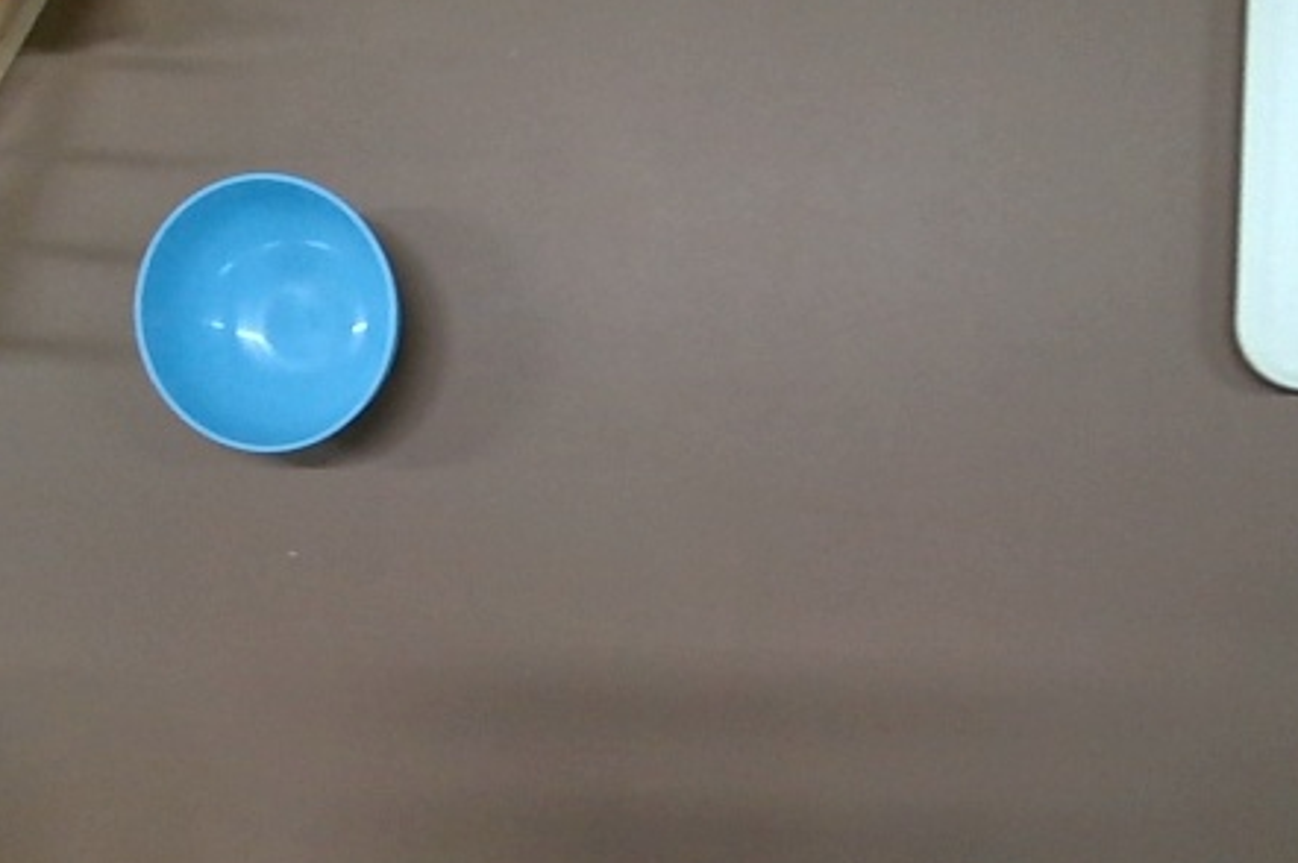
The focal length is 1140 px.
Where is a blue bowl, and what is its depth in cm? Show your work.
Position in the image: (268, 312)
Edges: (267, 174), (267, 450)
Span in the image = 450 - 174 = 276 px
True span: about 13.5 cm
Depth = focal length * true span / span in the image = 1140 * 13.5 / 276 = 55.8 cm
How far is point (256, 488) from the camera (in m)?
0.620
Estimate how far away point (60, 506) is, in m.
0.637
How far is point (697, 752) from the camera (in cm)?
60.1
